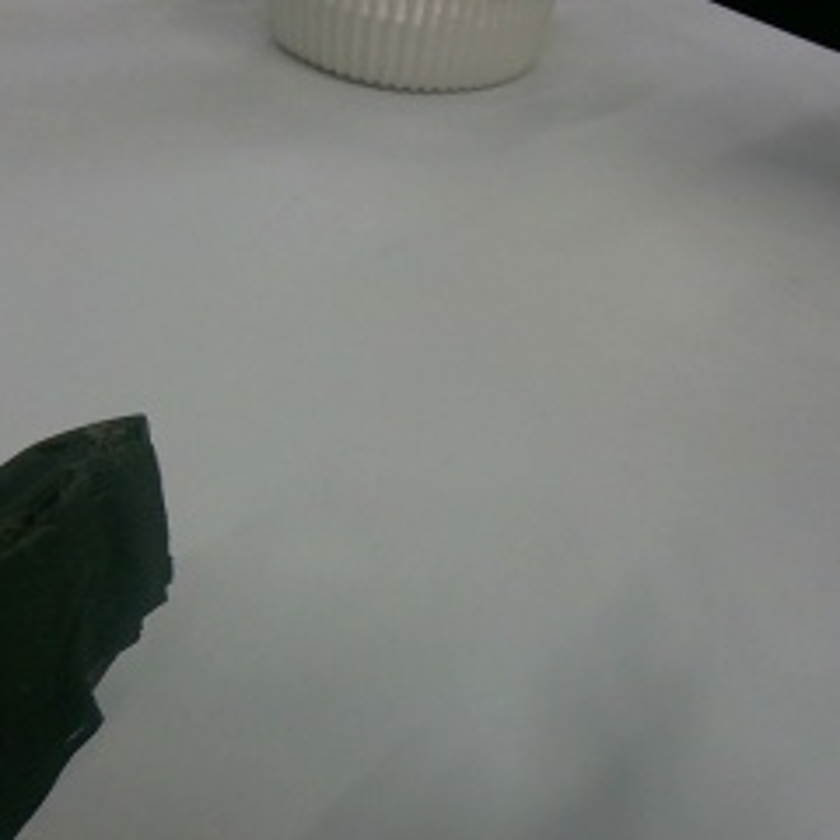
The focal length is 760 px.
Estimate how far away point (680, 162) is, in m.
0.356
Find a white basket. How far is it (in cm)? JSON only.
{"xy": [414, 43], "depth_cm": 33.8}
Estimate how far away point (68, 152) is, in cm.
26.6
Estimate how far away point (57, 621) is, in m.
0.067
